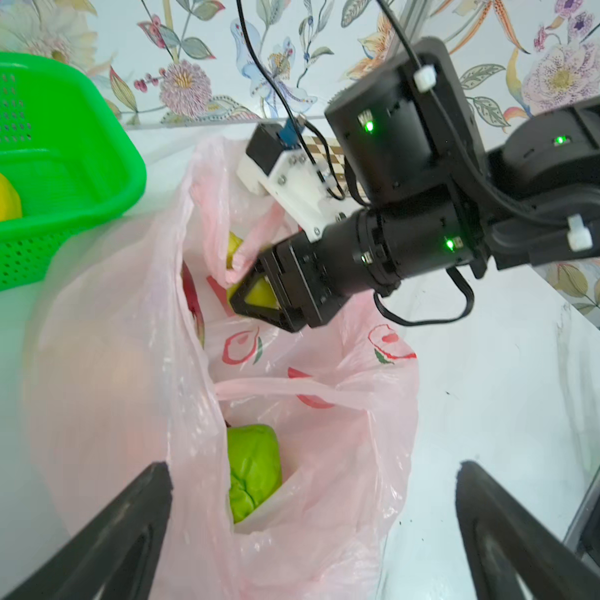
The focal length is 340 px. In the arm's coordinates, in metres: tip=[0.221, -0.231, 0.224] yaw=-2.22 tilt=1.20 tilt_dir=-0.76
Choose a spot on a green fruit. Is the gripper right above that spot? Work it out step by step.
Green fruit: at (254, 442)
Where the gripper would land: (232, 561)
Gap right in the image ≈ 0.000 m
Gap up in the image ≈ 0.059 m
Image right, in the arm's axes = (cos(yaw), sin(yaw)) = (cos(-2.22), sin(-2.22)) = (-0.605, -0.797)
Image up, in the arm's axes = (-sin(yaw), cos(yaw)) = (0.797, -0.605)
Move = gap right · image right + gap up · image up = 0.000 · (-0.605, -0.797) + 0.059 · (0.797, -0.605) = (0.047, -0.036) m
Target = tip + move = (0.221, -0.231) + (0.047, -0.036) = (0.268, -0.267) m
Distance to move = √(0.047² + (-0.036)²) = 0.059 m
Lined up (within 0.02 m)? 0.059 ≥ 0.02, so no
